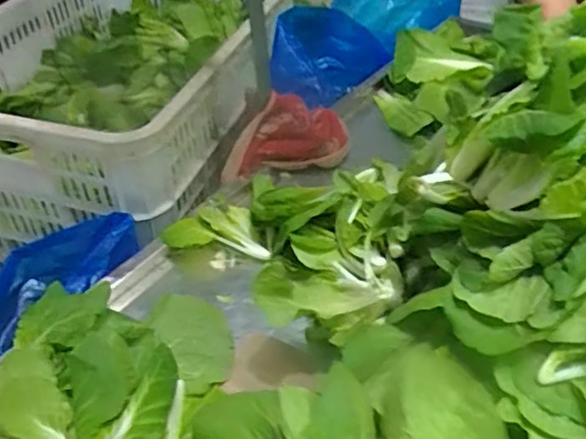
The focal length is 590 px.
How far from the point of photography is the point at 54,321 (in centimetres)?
57.0

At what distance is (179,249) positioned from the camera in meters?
0.683

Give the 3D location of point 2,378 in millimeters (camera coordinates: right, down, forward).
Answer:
(-253, 139, 523)

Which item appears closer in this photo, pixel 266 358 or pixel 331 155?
pixel 266 358

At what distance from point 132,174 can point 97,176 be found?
0.165 ft

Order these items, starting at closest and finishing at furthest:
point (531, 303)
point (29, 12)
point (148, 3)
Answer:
point (531, 303) < point (29, 12) < point (148, 3)

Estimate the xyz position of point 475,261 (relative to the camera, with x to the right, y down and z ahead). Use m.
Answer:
(0.139, 0.032, 0.449)

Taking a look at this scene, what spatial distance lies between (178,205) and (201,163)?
0.282ft

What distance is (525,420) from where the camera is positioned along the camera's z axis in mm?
364

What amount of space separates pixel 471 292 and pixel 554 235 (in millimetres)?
71

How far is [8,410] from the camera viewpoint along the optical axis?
1.625 feet

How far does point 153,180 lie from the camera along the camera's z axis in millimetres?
714

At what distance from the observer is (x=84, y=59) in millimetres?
958

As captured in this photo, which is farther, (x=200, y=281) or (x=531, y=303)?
(x=200, y=281)

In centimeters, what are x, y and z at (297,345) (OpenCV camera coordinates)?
(0.5, 12.8, 60.3)

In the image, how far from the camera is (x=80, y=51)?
0.986 m

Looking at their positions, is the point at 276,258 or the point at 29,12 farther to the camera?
the point at 29,12

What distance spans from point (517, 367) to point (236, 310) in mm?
320

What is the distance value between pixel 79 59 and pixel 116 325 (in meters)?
0.569

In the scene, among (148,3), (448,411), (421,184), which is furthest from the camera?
(148,3)

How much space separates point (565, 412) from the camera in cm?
36.5

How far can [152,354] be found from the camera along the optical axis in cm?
54.8

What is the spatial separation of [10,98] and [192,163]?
307 millimetres
